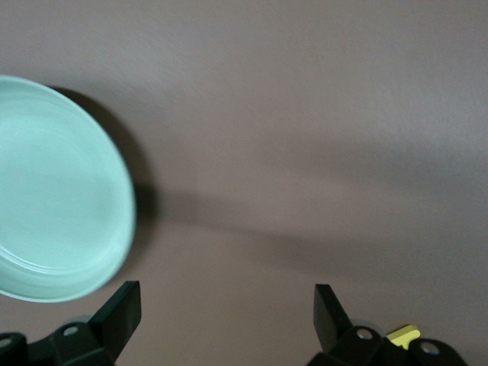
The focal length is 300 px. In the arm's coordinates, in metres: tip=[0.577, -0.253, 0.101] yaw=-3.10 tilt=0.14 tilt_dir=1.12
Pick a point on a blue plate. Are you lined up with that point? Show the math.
Blue plate: at (69, 205)
Where the gripper would land: (243, 228)
Offset right in the image ~ -0.161 m
Offset up in the image ~ 0.024 m
Image right, in the arm's axes = (cos(yaw), sin(yaw)) = (cos(-3.10), sin(-3.10)) = (-0.999, -0.042)
Image up, in the arm's axes = (-sin(yaw), cos(yaw)) = (0.042, -0.999)
Move = offset right * image right + offset up * image up = -0.161 * (-0.999, -0.042) + 0.024 * (0.042, -0.999) = (0.162, -0.017) m
Target = tip + move = (0.577, -0.253) + (0.162, -0.017) = (0.739, -0.270) m
Distance to move = sqrt(0.162**2 + (-0.017)**2) = 0.163 m
Lined up (within 0.02 m)? 0.163 >= 0.02, so no
